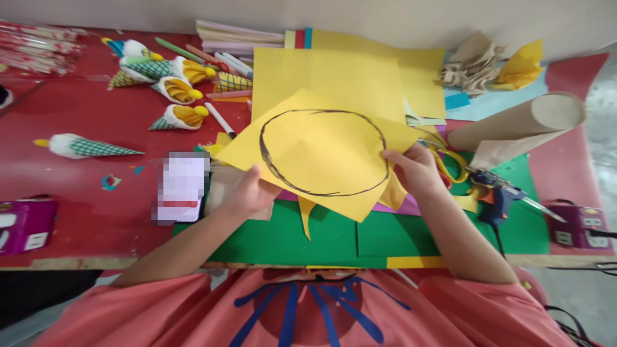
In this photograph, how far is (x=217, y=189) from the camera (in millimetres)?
273

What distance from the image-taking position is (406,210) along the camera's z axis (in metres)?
0.280

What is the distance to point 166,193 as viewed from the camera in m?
0.262

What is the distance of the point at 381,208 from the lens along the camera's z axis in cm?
27.6

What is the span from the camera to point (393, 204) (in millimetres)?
279

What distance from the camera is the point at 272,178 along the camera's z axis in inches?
7.63

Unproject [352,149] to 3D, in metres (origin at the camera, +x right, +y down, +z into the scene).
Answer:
(0.064, -0.053, 0.236)

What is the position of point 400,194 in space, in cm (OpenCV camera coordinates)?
(16.8, 5.0, 28.5)

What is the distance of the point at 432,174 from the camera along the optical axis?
0.699 ft

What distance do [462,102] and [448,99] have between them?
0.035 meters

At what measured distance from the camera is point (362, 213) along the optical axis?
0.209 meters

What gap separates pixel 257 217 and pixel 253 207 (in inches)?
2.67

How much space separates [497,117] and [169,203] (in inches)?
23.49

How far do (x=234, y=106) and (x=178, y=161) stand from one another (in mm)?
175

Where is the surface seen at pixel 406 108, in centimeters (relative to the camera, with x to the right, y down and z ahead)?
(19.3, -17.8, 30.7)

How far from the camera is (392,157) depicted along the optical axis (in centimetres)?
23.3

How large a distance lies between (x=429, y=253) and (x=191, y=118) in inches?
21.11
